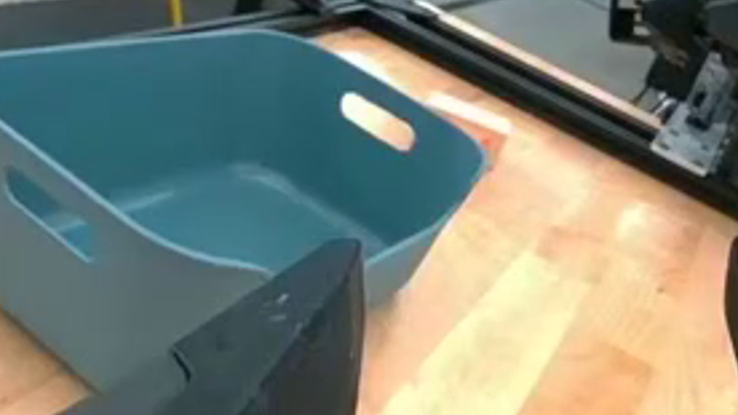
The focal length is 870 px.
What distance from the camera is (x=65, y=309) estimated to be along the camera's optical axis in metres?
0.298

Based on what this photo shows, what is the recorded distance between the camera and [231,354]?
7.6 cm

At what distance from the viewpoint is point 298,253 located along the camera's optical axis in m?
0.422

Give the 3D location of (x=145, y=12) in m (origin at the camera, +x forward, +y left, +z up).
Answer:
(2.882, 0.724, 0.644)

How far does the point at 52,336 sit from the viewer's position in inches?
12.16

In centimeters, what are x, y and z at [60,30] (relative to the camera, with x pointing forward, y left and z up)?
(256.8, 88.5, 51.4)

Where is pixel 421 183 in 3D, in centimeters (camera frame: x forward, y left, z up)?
(42.8, -2.7, 1.2)

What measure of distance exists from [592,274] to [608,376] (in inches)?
3.74

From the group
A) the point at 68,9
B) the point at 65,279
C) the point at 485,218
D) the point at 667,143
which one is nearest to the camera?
the point at 65,279

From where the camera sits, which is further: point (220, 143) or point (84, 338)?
point (220, 143)

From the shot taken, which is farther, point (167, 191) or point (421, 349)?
point (167, 191)

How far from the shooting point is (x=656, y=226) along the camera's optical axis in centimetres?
60.1

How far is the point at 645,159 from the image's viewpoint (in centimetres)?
68.4

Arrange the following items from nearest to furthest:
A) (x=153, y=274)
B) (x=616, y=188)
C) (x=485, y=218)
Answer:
1. (x=153, y=274)
2. (x=485, y=218)
3. (x=616, y=188)

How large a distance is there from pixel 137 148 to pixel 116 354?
143 millimetres

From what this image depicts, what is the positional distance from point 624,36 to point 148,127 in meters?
0.314

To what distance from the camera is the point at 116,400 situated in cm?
7.0

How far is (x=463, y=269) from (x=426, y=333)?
0.227 feet

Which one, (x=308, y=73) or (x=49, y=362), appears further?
(x=308, y=73)

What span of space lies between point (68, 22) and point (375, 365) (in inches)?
97.96

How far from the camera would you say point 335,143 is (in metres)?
0.452

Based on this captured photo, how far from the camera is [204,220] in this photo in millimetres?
421

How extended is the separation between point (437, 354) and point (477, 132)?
8.75 inches
